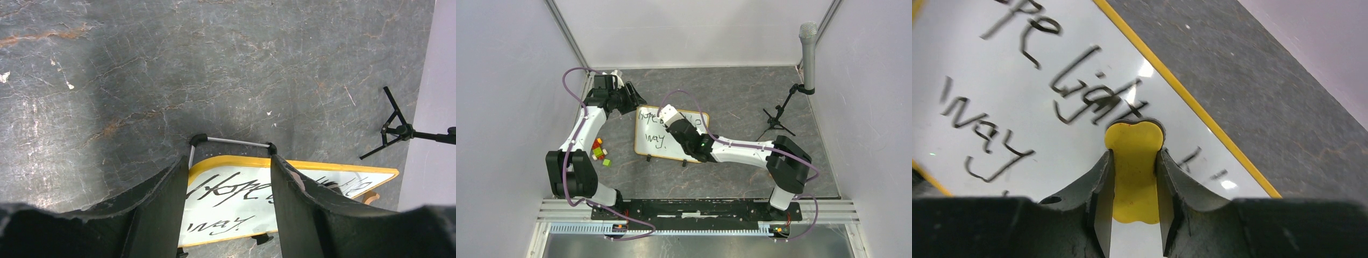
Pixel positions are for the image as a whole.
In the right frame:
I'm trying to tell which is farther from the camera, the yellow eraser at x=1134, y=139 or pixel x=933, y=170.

pixel x=933, y=170

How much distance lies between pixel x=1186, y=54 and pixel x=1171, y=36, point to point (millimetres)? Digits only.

37

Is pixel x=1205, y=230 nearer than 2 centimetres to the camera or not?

no

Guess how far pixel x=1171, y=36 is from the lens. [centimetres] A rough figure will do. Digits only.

37

